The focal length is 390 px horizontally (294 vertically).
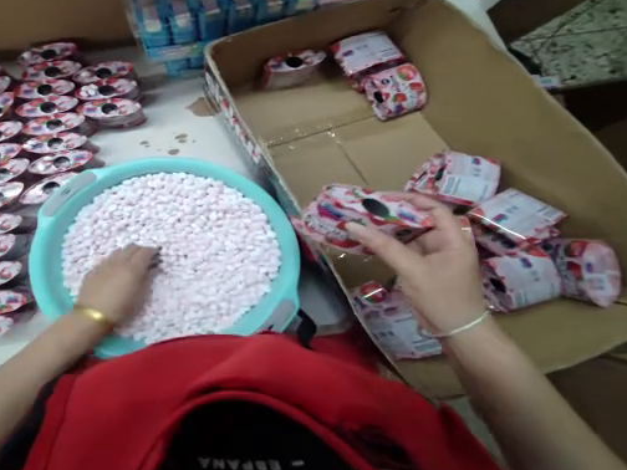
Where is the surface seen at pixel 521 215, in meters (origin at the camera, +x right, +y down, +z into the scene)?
(0.233, -0.040, 0.565)

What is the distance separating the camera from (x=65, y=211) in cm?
41.6

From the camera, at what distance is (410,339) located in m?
0.532

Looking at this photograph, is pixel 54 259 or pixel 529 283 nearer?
pixel 54 259

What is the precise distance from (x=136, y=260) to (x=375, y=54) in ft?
1.567

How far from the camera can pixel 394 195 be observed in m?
0.352

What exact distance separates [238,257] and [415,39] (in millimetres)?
454

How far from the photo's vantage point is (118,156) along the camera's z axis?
51.3cm

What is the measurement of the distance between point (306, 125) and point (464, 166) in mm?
212

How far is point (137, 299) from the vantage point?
42.0 cm

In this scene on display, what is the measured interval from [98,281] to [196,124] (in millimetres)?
327

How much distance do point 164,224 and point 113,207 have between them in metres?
0.071

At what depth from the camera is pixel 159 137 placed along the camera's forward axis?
20.93 inches

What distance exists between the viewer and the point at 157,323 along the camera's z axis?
1.525ft

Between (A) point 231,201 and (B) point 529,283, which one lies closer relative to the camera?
(A) point 231,201

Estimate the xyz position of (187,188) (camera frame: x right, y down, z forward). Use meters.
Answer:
(-0.151, -0.071, 0.460)

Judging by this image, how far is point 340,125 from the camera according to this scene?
60.1cm

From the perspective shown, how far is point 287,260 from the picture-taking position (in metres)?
0.474

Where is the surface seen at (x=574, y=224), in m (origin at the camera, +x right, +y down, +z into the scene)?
(0.297, -0.028, 0.597)

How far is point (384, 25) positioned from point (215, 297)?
0.521m
